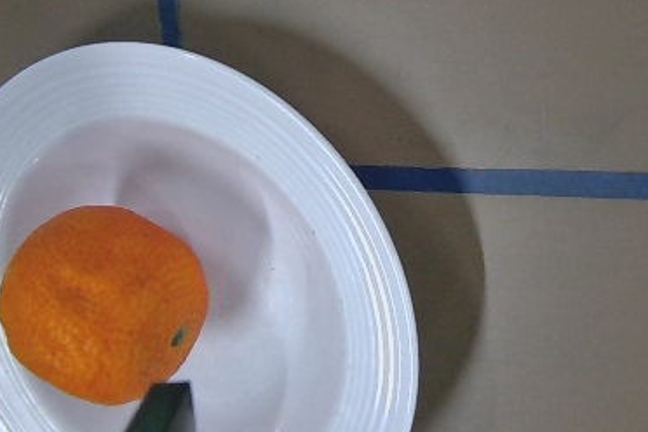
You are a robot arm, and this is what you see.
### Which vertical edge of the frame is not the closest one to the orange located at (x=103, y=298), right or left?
right

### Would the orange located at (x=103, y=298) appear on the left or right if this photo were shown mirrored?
right

